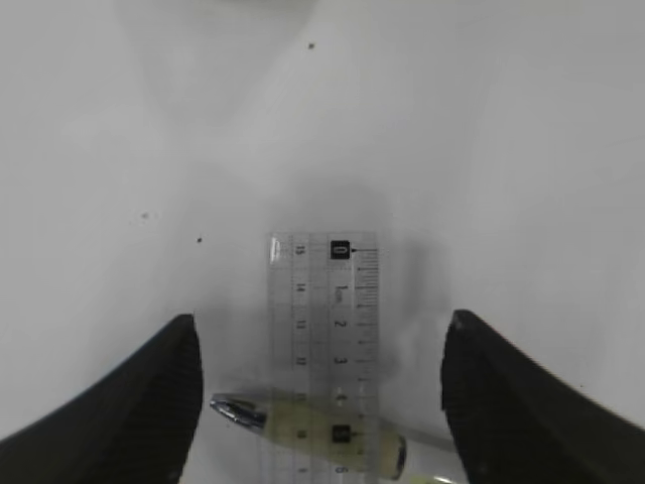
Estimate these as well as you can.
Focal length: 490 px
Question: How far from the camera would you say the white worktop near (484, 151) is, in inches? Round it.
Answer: 6

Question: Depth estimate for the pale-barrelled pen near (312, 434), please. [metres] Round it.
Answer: 0.14

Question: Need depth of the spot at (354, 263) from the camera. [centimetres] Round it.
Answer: 14

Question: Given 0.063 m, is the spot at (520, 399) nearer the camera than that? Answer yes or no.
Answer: no

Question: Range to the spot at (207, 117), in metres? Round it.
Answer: 0.14

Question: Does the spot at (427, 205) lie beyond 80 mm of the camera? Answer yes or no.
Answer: yes

